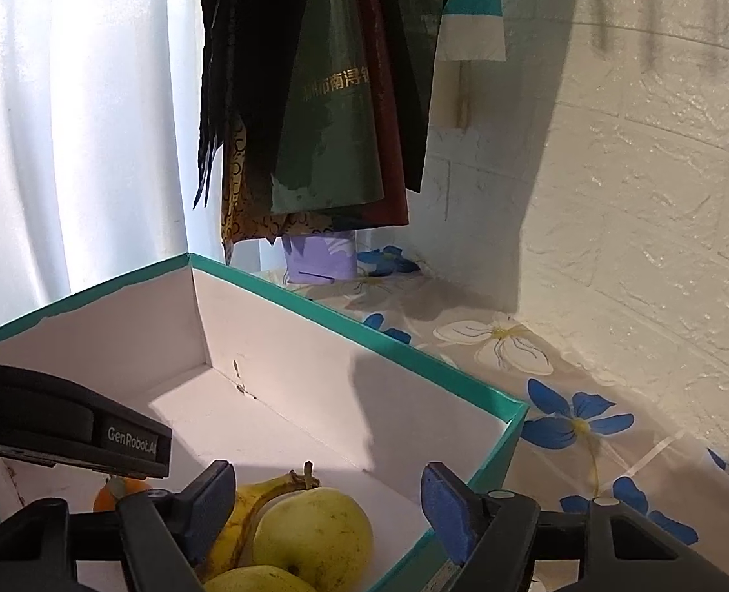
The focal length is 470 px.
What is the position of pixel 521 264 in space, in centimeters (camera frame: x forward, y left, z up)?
(46.6, -15.7, 3.4)

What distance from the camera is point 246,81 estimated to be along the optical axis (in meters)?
0.30

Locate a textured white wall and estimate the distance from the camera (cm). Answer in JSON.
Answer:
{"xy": [675, 244], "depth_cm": 32.0}

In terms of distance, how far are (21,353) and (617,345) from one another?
480mm

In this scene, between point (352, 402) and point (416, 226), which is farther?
point (416, 226)

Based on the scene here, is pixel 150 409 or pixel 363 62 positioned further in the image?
pixel 150 409

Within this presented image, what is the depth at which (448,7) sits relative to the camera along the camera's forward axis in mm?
320

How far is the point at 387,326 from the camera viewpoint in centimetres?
47.3

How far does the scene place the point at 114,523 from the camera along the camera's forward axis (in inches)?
2.92

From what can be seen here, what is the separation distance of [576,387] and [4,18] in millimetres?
666

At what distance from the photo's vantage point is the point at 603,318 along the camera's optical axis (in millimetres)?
396

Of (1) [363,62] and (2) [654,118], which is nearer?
(1) [363,62]

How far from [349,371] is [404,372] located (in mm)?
43

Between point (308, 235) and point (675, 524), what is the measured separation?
0.36m

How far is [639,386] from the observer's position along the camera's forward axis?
1.220ft

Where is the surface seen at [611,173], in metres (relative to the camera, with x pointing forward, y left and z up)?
(0.356, -0.206, 0.107)

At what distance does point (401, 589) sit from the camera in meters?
0.15

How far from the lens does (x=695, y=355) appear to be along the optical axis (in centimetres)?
32.0
